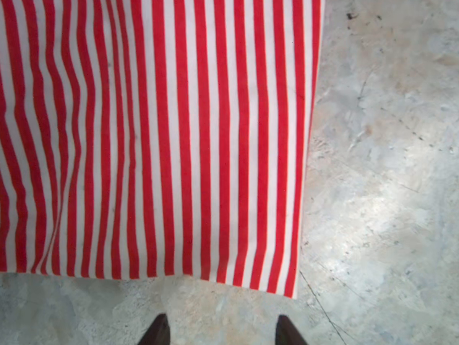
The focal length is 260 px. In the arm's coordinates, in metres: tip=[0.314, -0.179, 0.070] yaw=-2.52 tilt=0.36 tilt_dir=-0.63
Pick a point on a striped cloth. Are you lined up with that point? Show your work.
Striped cloth: pixel (113, 69)
Where the gripper would land: (232, 252)
Gap right in the picture: about -0.068 m
Gap up in the picture: about 0.101 m
Picture right, in the arm's axes = (cos(yaw), sin(yaw)) = (cos(-2.52), sin(-2.52)) = (-0.813, -0.582)
Picture up, in the arm's axes = (-sin(yaw), cos(yaw)) = (0.582, -0.813)
Move = gap right * picture right + gap up * picture up = -0.068 * (-0.813, -0.582) + 0.101 * (0.582, -0.813) = (0.114, -0.043) m
New position = tip + move = (0.314, -0.179) + (0.114, -0.043) = (0.428, -0.222) m
Distance to move = sqrt(0.114^2 + (-0.043)^2) = 0.122 m
Lined up (within 0.02 m)? 0.122 >= 0.02, so no
